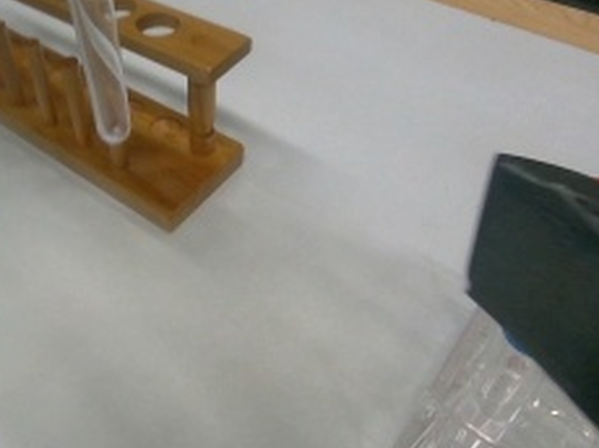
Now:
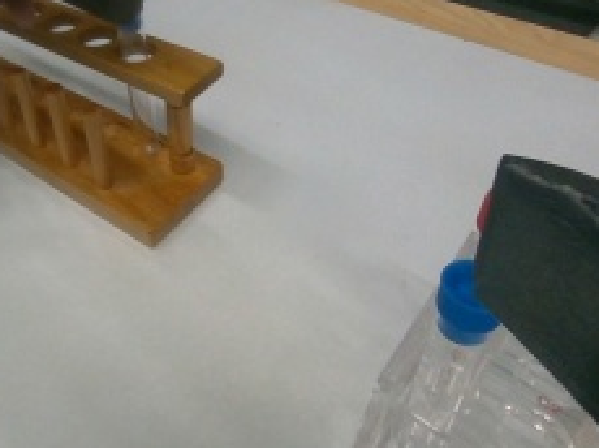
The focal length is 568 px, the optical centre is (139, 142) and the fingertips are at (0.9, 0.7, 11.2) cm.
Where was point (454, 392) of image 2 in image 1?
[512, 402]
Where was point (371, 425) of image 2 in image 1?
[414, 431]
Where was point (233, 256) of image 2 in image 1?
[254, 243]
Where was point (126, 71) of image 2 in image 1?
[146, 45]
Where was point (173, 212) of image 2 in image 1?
[192, 195]
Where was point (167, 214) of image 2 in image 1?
[186, 197]
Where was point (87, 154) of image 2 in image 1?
[101, 133]
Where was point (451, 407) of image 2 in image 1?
[507, 417]
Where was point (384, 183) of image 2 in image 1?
[410, 169]
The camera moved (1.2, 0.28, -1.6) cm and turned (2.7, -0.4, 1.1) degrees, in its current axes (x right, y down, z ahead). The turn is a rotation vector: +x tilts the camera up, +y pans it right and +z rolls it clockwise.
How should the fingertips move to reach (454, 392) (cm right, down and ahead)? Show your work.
Match in image 1: (512, 402)
Lens distortion: small
With the camera's turn undone = (512, 402) rotated by (-2.7, 0.4, -1.1) degrees = (532, 429)
Parallax in x = 532 − 454 = 78 px
Pixels from centre = 532 − 139 = 393 px
Depth = (focal length × move right − pixels from centre × move ahead) ÷ parallax = (568 × 1.2 − 393 × (-1.6)) ÷ 78 = (681.6 − (-628.8)) ÷ 78 = 1310.4 ÷ 78 = 16.8 cm
Right of the camera = (x − centre x) × depth ÷ focal length = (454 − 139) × 16.8 ÷ 568 = 9.3 cm
Down from the camera = (y − centre y) × depth ÷ focal length = (392 − 142) × 16.8 ÷ 568 = 7.4 cm
From the fingertips = (right, down, depth) − fingertips = (9.3, 7.4, 16.8) − (0.9, 0.7, 11.2) = (8.4, 6.7, 5.6) cm
Between the fingers? no
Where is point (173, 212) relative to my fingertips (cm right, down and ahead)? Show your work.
Match in image 1: (192, 195)
Lens distortion: small
With the camera's turn undone = (192, 195) rotated by (-2.7, 0.4, -1.1) degrees = (198, 221)
Parallax in x = 198 − 173 = 25 px
Pixels from centre = 198 − 139 = 59 px
Depth = (focal length × move right − pixels from centre × move ahead) ÷ parallax = (568 × 1.2 − 59 × (-1.6)) ÷ 25 = (681.6 − (-94.4)) ÷ 25 = 776 ÷ 25 = 31.0 cm
Right of the camera = (x − centre x) × depth ÷ focal length = (173 − 139) × 31.0 ÷ 568 = 1.9 cm
Down from the camera = (y − centre y) × depth ÷ focal length = (212 − 142) × 31.0 ÷ 568 = 3.8 cm
From the fingertips = (right, down, depth) − fingertips = (1.9, 3.8, 31.0) − (0.9, 0.7, 11.2) = (1.0, 3.1, 19.8) cm
Between the fingers? no
